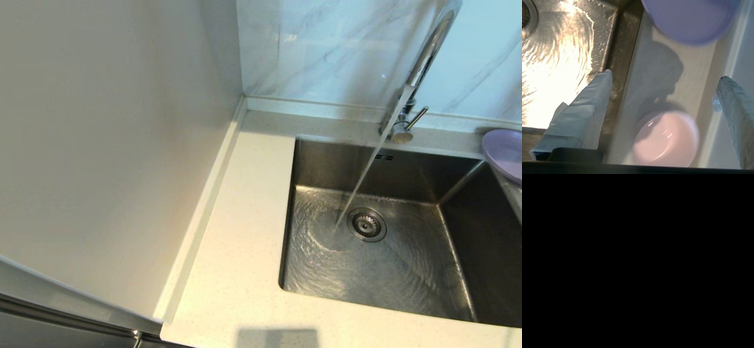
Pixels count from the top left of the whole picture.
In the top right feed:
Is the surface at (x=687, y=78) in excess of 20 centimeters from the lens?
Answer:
Yes
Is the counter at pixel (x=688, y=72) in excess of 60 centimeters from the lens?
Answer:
No
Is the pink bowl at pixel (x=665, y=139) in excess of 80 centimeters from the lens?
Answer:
No
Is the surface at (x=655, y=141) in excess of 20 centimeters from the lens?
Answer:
Yes
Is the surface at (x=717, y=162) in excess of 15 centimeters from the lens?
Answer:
Yes
